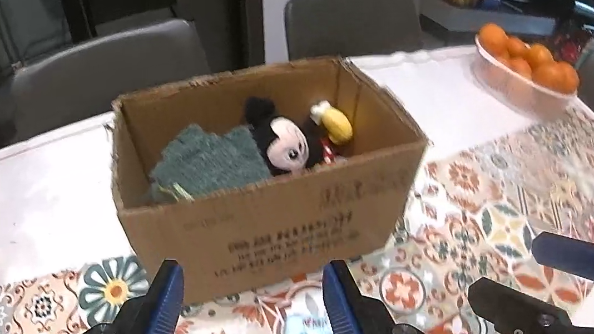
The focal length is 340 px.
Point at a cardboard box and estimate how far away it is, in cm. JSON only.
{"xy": [233, 241], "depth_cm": 24.7}
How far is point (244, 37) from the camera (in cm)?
145.5
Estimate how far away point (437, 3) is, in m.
2.132
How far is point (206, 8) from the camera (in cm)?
145.9
